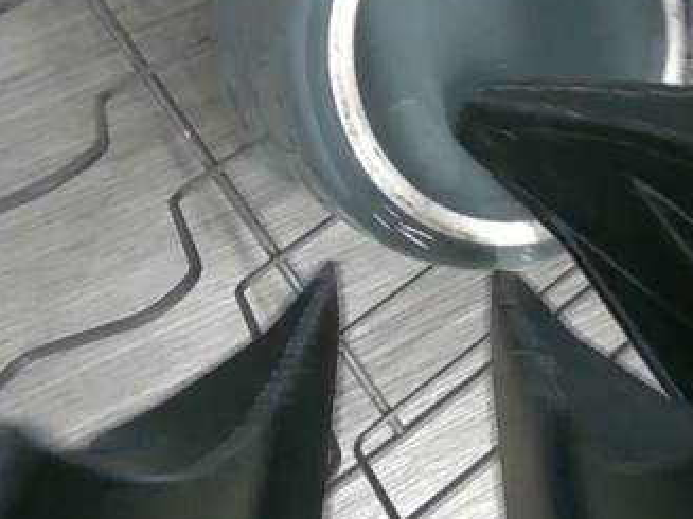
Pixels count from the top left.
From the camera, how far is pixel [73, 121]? 231 mm
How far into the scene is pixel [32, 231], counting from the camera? 237 mm
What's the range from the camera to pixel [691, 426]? 75 mm
